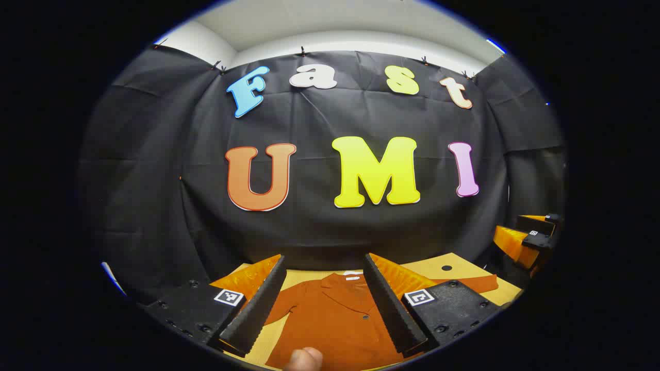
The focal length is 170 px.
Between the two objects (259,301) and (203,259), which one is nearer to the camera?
(259,301)

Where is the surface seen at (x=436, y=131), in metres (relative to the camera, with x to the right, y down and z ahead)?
(0.425, -0.257, 0.513)

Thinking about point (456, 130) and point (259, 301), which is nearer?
point (259, 301)

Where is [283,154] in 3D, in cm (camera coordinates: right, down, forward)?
(-16.6, -14.0, 57.5)

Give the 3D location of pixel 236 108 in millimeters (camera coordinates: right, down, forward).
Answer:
(-406, -400, 568)

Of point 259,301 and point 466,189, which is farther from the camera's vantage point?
point 466,189

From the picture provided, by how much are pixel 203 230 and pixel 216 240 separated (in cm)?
8.2

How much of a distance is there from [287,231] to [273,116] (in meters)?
0.506

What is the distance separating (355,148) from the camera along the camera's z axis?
1.799 feet

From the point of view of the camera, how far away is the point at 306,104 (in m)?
0.571

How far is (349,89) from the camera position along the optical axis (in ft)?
1.724

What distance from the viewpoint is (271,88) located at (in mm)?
561

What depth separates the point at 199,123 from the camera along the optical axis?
545 millimetres

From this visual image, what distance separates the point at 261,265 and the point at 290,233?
19.03 inches

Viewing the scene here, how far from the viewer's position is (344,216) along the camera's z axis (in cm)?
57.8

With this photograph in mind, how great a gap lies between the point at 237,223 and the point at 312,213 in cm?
31.4

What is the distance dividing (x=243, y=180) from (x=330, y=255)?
0.467 metres

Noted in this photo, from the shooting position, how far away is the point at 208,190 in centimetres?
56.5

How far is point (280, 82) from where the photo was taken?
1.860 feet

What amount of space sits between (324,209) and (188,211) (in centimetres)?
63.8

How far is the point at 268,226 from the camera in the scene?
57.4 cm
